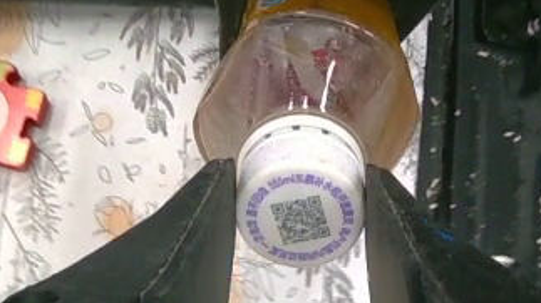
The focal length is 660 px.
Down or up in the picture: which way must the cap at 298,161 go to end up at the bottle? Return JSON.
Answer: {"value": "up"}
Would the fingertips overshoot the level of the bottle were the gripper moved 3 inches forward along its axis? Return JSON.
Answer: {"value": true}
